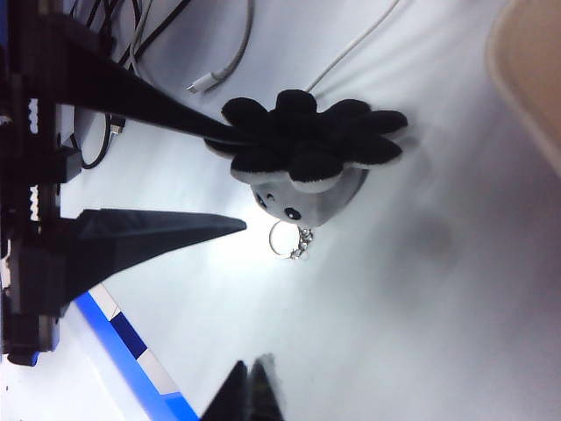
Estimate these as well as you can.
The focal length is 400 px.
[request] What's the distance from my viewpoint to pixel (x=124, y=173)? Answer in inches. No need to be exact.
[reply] around 14 inches
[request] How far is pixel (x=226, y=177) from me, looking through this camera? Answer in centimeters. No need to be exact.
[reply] around 28 centimeters
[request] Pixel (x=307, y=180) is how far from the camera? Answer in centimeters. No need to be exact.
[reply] around 16 centimeters
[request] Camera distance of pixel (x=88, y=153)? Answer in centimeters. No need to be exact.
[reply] around 41 centimeters
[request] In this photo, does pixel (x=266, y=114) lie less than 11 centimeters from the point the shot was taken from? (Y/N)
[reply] N
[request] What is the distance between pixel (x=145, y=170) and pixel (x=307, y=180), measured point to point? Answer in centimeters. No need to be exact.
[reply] around 23 centimeters
